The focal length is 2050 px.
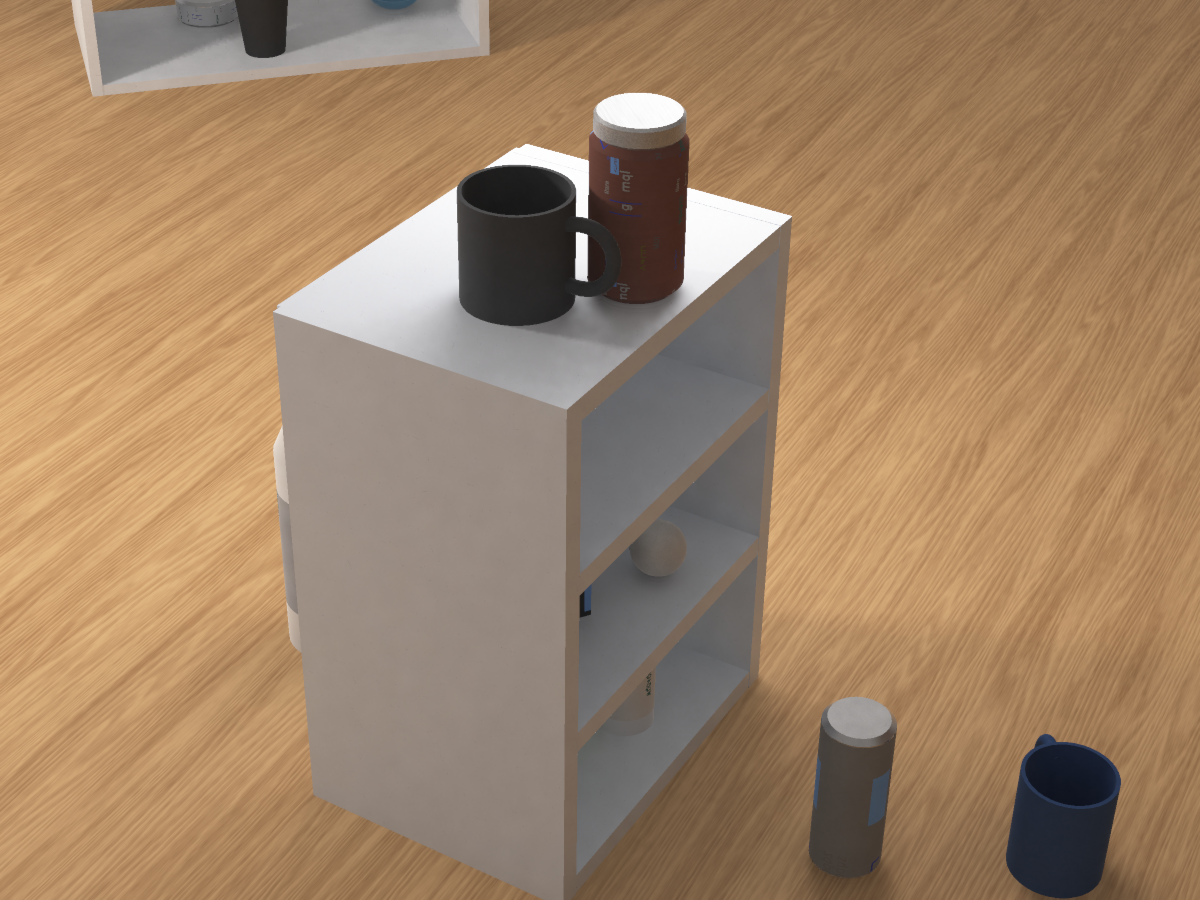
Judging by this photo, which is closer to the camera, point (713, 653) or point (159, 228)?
point (713, 653)

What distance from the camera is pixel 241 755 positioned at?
1592mm

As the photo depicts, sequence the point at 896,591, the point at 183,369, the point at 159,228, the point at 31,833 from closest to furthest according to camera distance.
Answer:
the point at 31,833 → the point at 896,591 → the point at 183,369 → the point at 159,228

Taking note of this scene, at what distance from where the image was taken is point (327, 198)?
7.878 feet

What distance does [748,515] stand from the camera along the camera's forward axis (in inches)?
62.21

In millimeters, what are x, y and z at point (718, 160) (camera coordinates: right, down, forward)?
(145, -354, 2503)

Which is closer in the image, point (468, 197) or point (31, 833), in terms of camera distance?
point (468, 197)

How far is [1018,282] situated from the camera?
2253mm

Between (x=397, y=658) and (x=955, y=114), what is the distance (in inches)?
57.51

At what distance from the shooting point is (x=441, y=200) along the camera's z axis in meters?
1.464

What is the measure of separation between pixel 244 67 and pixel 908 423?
3.710ft

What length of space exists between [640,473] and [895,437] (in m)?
0.627

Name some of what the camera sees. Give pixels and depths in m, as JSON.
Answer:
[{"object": "jar", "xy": [639, 193], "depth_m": 1.290}, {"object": "mug", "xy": [1059, 832], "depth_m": 1.444}]

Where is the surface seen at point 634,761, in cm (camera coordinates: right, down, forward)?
(2.6, 23.8, 156.7)

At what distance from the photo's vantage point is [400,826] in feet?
4.976

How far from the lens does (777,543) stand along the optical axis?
6.027 feet

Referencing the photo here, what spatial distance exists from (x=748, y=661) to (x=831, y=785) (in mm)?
224

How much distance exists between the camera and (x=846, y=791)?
1.440 m
